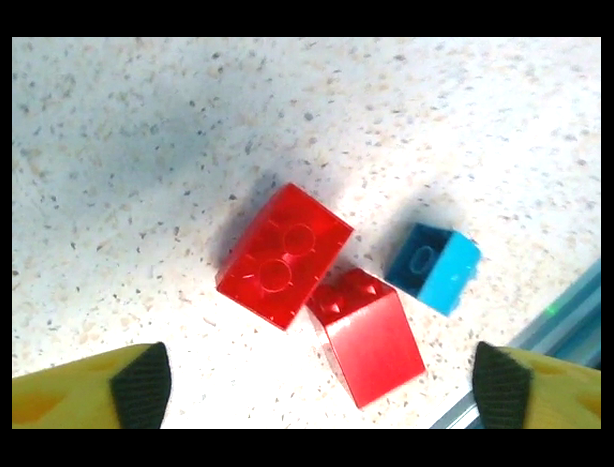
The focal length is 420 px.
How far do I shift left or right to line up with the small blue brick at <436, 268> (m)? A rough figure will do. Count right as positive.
0.05

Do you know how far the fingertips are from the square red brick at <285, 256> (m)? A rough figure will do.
0.07

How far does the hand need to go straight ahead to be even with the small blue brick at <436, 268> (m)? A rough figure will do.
0.07

